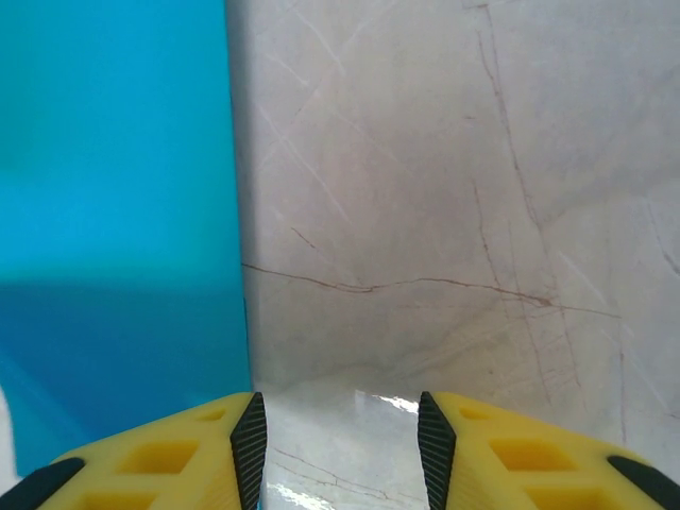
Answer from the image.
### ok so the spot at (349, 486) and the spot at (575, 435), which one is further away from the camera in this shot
The spot at (349, 486).

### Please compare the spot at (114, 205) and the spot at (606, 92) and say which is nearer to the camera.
The spot at (606, 92).

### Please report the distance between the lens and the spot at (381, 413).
0.10 m.

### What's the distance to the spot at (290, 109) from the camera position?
0.09 m.

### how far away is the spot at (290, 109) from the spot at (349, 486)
0.09 m.

